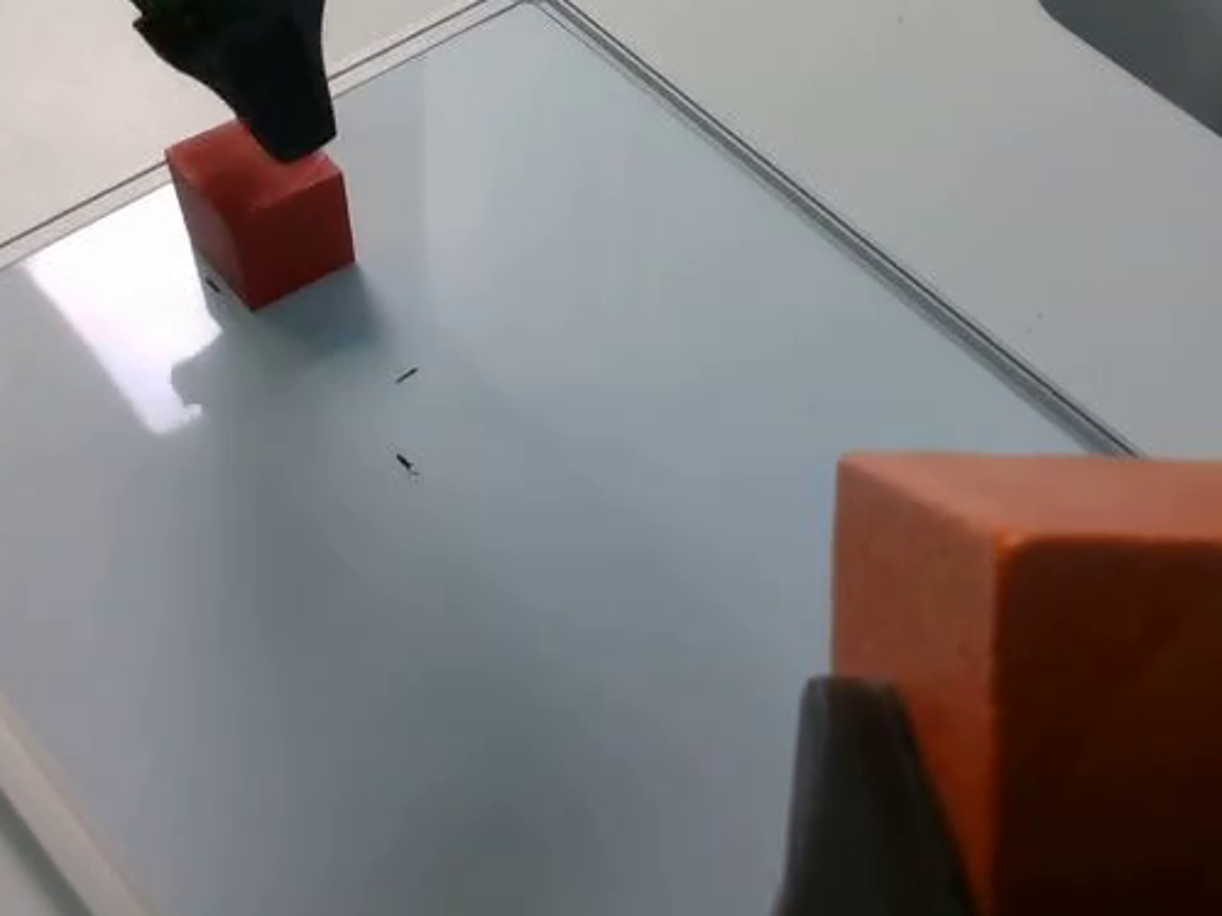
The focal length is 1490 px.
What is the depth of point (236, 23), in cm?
43.7
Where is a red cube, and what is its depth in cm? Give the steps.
Location: (268, 224)
Opposite edges: (232, 124), (298, 287)
Apparent size = sqrt((298 - 232)^2 + (287 - 124)^2) = 176 px
True size: about 6.8 cm
Distance from the camera = focal length * true size / apparent size = 1490 * 6.8 / 176 = 57.6 cm
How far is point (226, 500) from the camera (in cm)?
54.2
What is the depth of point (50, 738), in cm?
48.5
